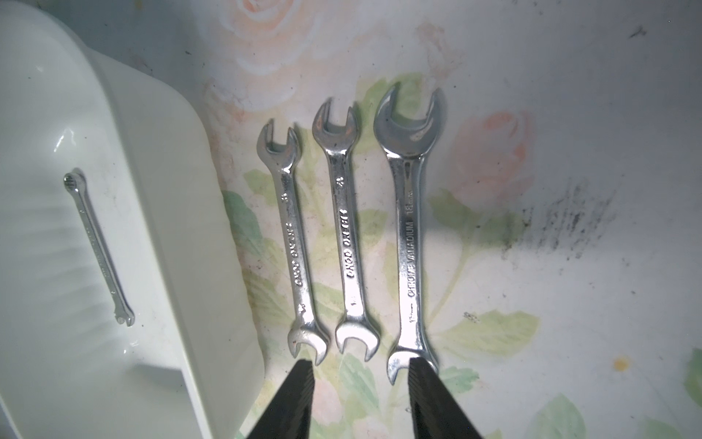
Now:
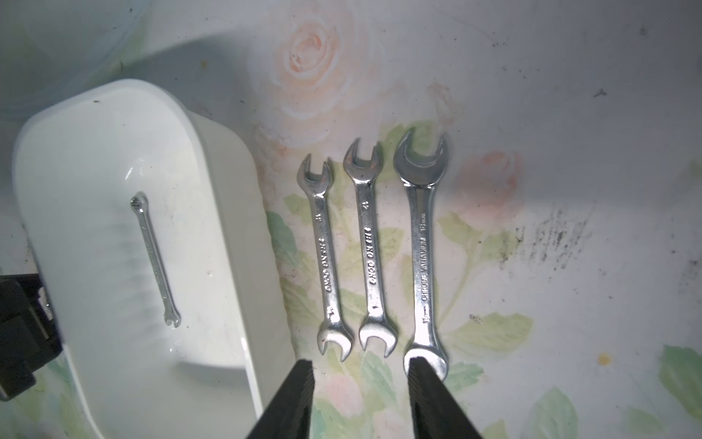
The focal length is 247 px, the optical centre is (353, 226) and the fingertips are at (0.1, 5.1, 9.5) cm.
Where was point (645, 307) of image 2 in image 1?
[674, 304]
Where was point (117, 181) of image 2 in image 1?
[43, 154]
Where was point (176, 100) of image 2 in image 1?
[75, 37]
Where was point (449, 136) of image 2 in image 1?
[443, 93]
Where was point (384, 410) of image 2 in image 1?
[366, 418]
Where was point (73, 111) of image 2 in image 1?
out of view
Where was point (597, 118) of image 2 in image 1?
[631, 67]
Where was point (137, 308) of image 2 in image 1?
[80, 305]
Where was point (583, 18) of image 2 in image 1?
out of view
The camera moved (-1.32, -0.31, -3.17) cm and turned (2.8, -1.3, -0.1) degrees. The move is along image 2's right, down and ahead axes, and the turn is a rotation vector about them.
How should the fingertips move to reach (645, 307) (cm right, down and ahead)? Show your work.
Same point in image 1: (674, 304)
Lens distortion: small
Without the rotation = (674, 304) rotated by (-2.8, 1.3, 0.1) degrees = (695, 321)
Shift in x = 695 - 645 = 50 px
Pixels from centre = 695 - 353 = 342 px
Depth = (focal length * move right - pixels from centre * move ahead) / shift = (247 * (-1.32) - 342 * (-3.17)) / 50 = (-326.04 - (-1084.14)) / 50 = 758.1 / 50 = 15.2 cm
Right of the camera ~ 18.1 cm
Down from the camera ~ 4.6 cm
From the fingertips = (right, down, depth) - fingertips = (18.1, 4.6, 15.2) - (0.1, 5.1, 9.5) = (18.0, -0.5, 5.7) cm
Between the fingers? no
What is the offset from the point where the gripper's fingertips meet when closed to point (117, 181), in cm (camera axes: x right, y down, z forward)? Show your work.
Same point in image 1: (43, 154)
Lens distortion: small
Without the rotation = (43, 154) rotated by (-2.8, 1.3, 0.1) degrees = (61, 168)
Shift in x = 61 - 117 = -56 px
Pixels from centre = 61 - 353 = -292 px
Depth = (focal length * move right - pixels from centre * move ahead) / shift = (247 * (-1.32) - (-292) * (-3.17)) / (-56) = (-326.04 - 925.64) / (-56) = -1251.68 / (-56) = 22.4 cm
Right of the camera ~ -21.5 cm
Down from the camera ~ -3.8 cm
From the fingertips = (right, down, depth) - fingertips = (-21.5, -3.8, 22.4) - (0.1, 5.1, 9.5) = (-21.6, -8.9, 12.9) cm
Between the fingers? no
